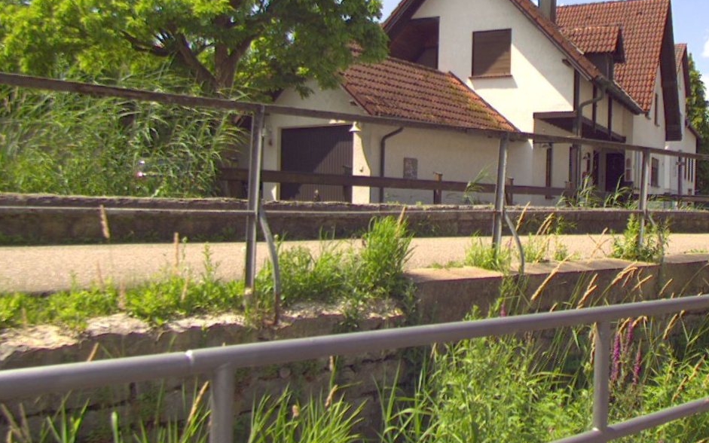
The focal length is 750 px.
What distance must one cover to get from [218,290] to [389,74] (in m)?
14.8

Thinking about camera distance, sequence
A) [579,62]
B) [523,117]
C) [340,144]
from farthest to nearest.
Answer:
[523,117] → [579,62] → [340,144]

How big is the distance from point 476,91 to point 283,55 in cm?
903

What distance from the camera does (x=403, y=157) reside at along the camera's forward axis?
17.4m

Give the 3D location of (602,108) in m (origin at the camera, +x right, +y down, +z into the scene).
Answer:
(7.89, -3.46, 23.06)

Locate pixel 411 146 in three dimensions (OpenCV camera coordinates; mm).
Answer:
(1391, -1716, 17675)

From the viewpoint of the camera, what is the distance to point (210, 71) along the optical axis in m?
14.1

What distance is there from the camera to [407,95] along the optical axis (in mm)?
17757

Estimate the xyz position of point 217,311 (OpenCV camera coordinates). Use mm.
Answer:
(-695, 446, 3936)

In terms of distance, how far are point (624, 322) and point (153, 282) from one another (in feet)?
13.0

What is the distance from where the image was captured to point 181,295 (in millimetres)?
3936

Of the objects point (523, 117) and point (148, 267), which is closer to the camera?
point (148, 267)

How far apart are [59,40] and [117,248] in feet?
29.4

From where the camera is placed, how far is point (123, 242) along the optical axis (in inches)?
248

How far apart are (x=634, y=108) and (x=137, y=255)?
22980 mm

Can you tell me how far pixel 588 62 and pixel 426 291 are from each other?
16.2 m

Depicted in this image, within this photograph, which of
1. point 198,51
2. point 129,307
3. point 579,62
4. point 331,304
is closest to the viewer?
point 129,307

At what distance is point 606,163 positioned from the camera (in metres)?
28.9

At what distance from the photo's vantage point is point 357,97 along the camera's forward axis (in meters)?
16.2

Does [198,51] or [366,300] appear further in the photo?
[198,51]

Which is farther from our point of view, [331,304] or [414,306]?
[414,306]

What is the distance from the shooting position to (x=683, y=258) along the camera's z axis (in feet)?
22.0

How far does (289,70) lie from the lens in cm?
1485
